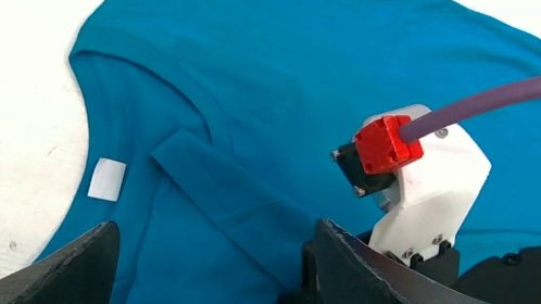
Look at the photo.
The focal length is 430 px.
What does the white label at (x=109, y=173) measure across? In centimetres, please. 1.8 cm
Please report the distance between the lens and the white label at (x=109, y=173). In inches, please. 10.9 in
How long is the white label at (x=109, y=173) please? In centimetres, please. 2.6 cm
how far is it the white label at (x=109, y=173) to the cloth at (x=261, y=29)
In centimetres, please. 15.7 cm
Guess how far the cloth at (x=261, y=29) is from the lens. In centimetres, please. 32.6 cm
